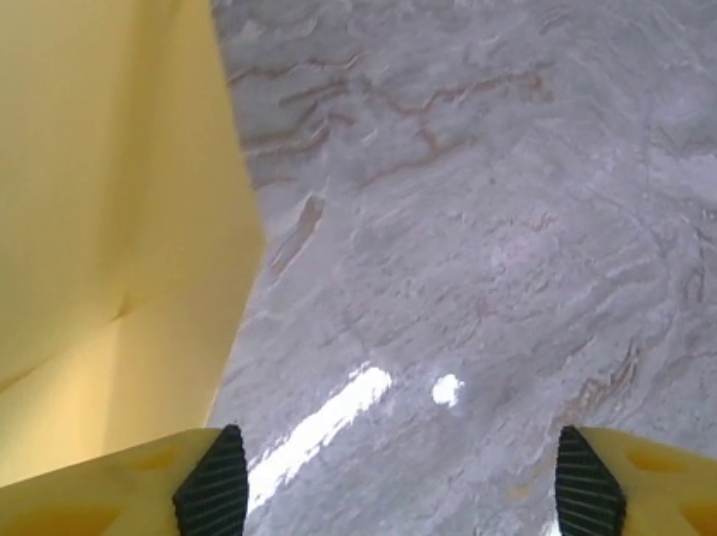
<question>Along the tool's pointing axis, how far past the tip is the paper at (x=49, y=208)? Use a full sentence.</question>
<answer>The approach depth from the fingertips to the paper at (x=49, y=208) is about 6.3 cm.</answer>
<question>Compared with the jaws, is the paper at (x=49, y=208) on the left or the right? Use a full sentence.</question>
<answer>With the gripper as reference, the paper at (x=49, y=208) sits to the left.</answer>
